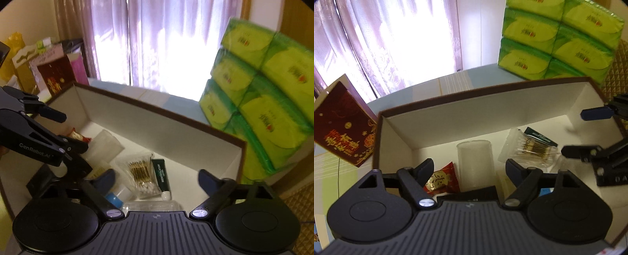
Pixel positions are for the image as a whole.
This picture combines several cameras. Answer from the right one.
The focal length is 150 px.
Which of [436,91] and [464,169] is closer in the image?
[464,169]

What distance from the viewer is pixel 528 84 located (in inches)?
6.76

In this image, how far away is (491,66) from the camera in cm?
36.6

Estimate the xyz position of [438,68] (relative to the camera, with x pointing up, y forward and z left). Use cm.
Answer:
(47.6, 112.7, 27.2)

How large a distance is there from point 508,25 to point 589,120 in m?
0.259

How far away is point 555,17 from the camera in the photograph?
0.192 metres

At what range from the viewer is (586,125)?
21.7 cm

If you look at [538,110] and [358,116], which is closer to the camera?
[358,116]

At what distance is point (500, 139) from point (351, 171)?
30.8 centimetres

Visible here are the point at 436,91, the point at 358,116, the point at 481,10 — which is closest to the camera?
the point at 358,116

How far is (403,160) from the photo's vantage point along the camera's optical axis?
0.624 feet

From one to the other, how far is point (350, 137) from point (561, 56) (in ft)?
1.350

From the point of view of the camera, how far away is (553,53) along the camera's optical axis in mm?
245

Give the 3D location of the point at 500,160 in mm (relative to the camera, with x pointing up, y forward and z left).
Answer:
(-56, 231, -48)

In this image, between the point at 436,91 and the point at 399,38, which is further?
the point at 399,38

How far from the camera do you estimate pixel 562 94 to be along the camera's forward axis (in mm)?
205

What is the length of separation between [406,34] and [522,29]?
2.932ft

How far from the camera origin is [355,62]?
2.362 ft

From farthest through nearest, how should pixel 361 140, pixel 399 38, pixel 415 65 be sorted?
pixel 415 65 > pixel 399 38 > pixel 361 140

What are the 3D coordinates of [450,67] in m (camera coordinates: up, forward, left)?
(0.495, 1.159, 0.177)

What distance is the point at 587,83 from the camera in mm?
189

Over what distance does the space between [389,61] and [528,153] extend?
1.105m

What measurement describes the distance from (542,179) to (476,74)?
312mm
